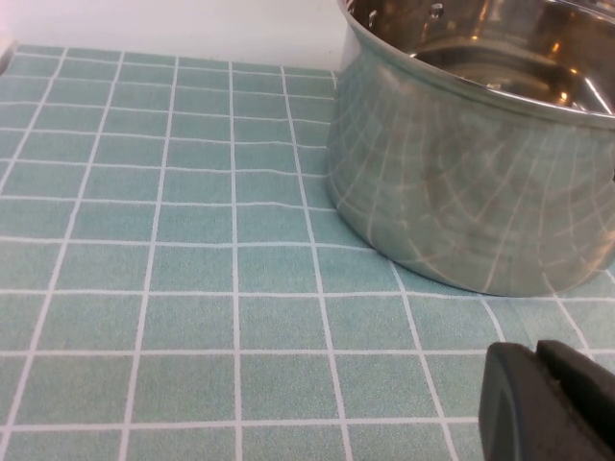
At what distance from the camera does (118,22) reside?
21.99 inches

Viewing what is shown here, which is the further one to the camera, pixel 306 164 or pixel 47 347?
pixel 306 164

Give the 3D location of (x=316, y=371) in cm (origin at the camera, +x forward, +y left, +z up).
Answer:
(30.0, -0.7, -6.9)

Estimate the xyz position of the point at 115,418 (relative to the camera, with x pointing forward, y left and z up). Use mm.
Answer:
(268, 86, -83)

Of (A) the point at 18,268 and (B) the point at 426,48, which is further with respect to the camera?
(B) the point at 426,48

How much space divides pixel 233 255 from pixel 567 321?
20.5 cm

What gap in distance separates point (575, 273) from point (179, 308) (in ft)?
0.776

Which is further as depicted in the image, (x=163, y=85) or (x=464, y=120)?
(x=163, y=85)

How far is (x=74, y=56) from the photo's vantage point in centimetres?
54.8

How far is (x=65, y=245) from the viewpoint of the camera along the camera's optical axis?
0.351m

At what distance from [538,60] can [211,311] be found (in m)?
0.328

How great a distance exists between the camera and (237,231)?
37.9cm

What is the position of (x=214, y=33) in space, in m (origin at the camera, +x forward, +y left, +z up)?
(0.574, 0.088, 0.202)

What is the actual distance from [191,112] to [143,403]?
0.286 m

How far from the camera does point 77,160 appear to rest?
16.53 inches

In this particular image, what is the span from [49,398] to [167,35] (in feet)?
1.330

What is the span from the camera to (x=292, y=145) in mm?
472

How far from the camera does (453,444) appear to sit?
278mm

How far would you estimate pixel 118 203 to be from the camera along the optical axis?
387mm

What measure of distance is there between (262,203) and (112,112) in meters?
0.165

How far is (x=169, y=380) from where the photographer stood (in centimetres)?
28.6
